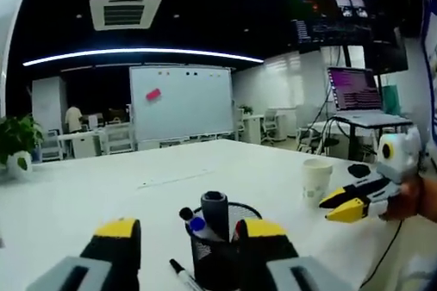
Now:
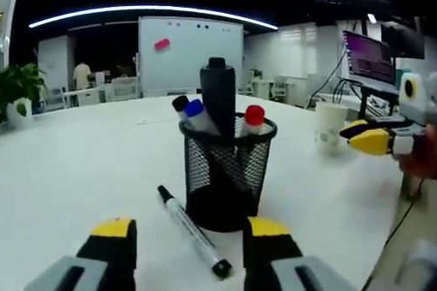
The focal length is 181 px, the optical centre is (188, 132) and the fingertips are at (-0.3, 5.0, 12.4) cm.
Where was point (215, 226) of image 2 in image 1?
[220, 288]
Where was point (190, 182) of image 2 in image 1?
[196, 253]
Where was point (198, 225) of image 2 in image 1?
[206, 289]
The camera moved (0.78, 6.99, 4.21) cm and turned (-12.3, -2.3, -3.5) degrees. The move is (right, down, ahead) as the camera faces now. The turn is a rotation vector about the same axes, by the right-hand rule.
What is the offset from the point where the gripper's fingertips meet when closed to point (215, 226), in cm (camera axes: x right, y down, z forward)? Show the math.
Match in image 1: (220, 288)
Lens distortion: too large to triangulate
Depth by eye ≈ 15.4 cm
Right of the camera ≈ 2.6 cm
Down from the camera ≈ 8.9 cm
Offset = (right, down, depth) − fingertips = (2.6, 8.9, 15.4) − (-0.3, 5.0, 12.4) = (2.9, 3.9, 3.0) cm
Would the fingertips close on that exact spot? no
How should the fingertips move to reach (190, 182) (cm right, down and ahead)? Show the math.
Match in image 1: (196, 253)
Lens distortion: too large to triangulate
Depth by eye ≈ 16.2 cm
Right of the camera = (x − centre x) × depth / focal length = (190 − 188) × 16.2 / 181 = 0.2 cm
Down from the camera = (y − centre y) × depth / focal length = (182 − 132) × 16.2 / 181 = 4.5 cm
Offset = (right, down, depth) − fingertips = (0.2, 4.5, 16.2) − (-0.3, 5.0, 12.4) = (0.5, -0.5, 3.8) cm
Would the fingertips close on that exact spot? no
